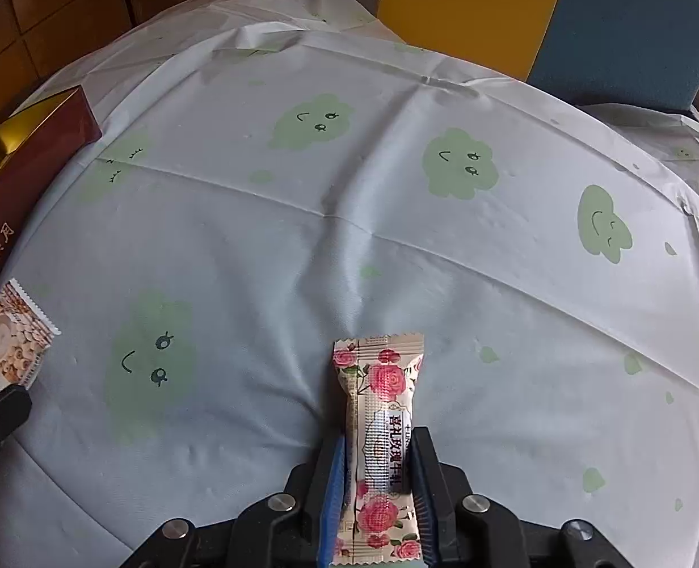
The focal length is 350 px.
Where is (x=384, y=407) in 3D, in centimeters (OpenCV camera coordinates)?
(1.1, 4.1, 10.9)

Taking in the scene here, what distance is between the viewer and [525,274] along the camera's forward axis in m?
0.151

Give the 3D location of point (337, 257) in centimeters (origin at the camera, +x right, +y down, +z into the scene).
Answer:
(-0.5, -1.1, 15.1)

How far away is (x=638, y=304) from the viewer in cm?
14.6

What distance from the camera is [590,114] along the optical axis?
1.794 ft

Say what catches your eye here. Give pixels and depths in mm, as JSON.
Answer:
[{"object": "rose candy", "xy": [380, 447], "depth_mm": 103}, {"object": "cloud-print bench", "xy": [497, 300], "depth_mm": 143}]

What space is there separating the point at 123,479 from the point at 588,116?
1.358 feet

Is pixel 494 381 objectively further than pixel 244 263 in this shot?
No

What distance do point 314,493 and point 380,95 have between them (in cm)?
23.8

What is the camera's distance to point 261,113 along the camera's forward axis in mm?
207

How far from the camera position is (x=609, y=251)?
0.535ft

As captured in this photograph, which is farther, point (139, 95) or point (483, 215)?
point (139, 95)

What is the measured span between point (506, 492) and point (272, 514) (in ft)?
0.287

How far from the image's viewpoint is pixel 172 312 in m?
0.136

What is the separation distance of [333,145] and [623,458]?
0.721 feet

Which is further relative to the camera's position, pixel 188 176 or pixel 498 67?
pixel 498 67

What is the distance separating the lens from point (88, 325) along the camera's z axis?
131mm

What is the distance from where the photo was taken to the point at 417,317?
13.8 centimetres
